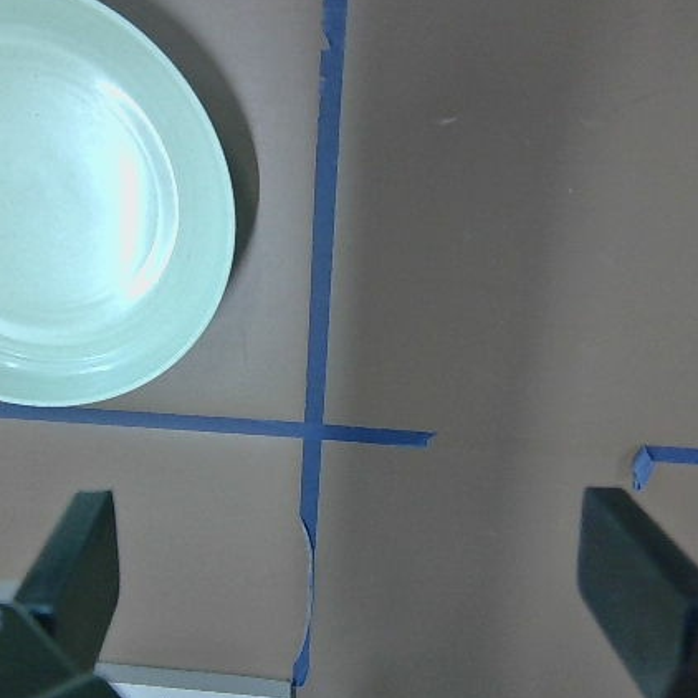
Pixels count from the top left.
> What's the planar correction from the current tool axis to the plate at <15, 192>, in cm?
14 cm to the left, then 5 cm up
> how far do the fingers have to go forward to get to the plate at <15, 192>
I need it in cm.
21 cm
